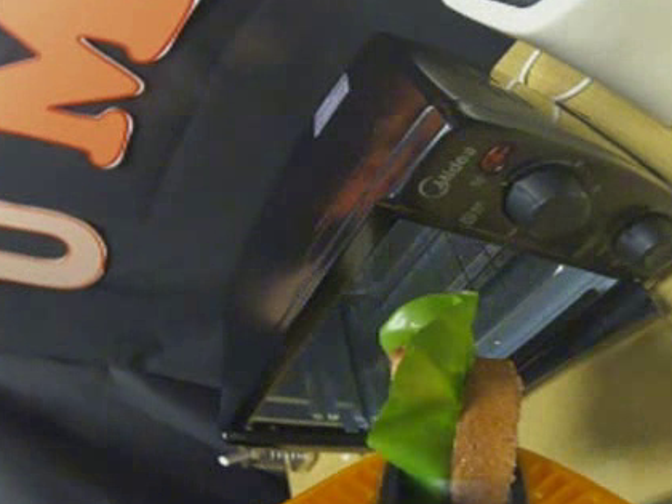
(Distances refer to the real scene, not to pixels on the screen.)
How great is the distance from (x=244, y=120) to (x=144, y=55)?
0.555 feet

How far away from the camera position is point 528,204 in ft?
0.66

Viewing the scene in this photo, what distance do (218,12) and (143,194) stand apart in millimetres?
308

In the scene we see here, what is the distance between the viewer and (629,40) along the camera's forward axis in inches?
8.95

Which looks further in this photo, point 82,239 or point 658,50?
point 82,239

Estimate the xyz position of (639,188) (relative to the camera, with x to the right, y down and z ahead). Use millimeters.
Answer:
(137, -36, 210)

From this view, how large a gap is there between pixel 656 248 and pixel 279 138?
1.797 feet

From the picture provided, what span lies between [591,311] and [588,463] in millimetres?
109

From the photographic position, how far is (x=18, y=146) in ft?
2.02

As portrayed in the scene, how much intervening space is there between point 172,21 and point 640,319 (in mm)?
595

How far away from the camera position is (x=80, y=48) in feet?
1.82

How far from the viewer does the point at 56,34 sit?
0.53m

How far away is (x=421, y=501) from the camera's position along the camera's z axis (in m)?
0.12

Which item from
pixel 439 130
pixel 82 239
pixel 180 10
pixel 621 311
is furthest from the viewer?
pixel 82 239

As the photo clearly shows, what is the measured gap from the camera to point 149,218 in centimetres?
74.8

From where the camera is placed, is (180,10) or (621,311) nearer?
(621,311)

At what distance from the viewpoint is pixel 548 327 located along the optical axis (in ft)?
0.99

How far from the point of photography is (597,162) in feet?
0.65

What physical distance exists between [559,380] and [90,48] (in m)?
0.64

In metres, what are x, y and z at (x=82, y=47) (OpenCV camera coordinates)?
(-0.331, -0.287, 0.553)

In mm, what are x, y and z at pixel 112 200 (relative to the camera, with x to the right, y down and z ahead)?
(-329, -86, 715)

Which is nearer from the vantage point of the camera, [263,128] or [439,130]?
[439,130]

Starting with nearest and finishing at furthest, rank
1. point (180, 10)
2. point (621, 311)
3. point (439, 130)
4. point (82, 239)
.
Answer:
1. point (439, 130)
2. point (621, 311)
3. point (180, 10)
4. point (82, 239)
